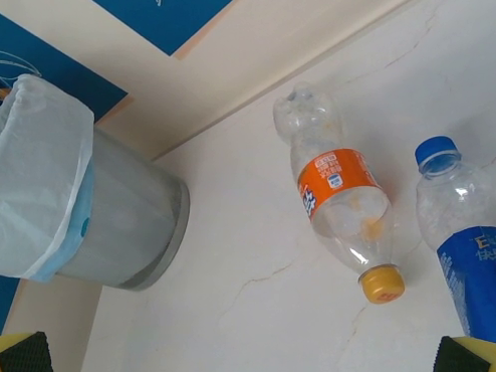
Input: A point further along the ray from the orange-label bottle @ column 337, row 170 past the blue-labelled bottle @ column 465, row 215 lies on which side of the blue-labelled bottle @ column 465, row 215, left or right?
A. left
B. right
Output: B. right
Input: Would the orange-label bottle @ column 337, row 170 have to move leftward in the picture to reach its centre?
A. yes
B. no
Output: A. yes
Input: Hand placement for shoving the blue-labelled bottle @ column 465, row 215 toward the gripper: right or left side of it, from the camera's view?
A. left
B. right
Output: B. right
